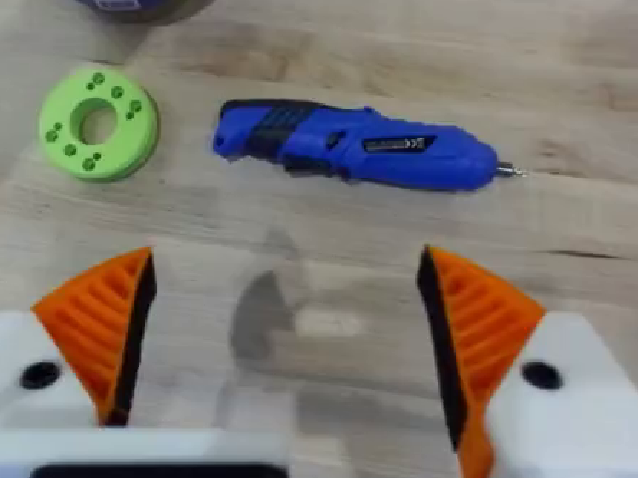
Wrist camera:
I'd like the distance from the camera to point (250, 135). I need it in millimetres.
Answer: Somewhere near 346 millimetres.
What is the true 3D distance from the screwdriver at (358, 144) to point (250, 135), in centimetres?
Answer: roughly 7.1 centimetres
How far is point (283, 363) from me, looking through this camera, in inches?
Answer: I'd estimate 15.5 inches.
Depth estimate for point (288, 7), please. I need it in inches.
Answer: 16.9 inches, roughly.
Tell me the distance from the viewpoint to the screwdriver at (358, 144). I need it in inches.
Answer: It's 13.5 inches away.
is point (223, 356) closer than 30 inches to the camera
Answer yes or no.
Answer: yes
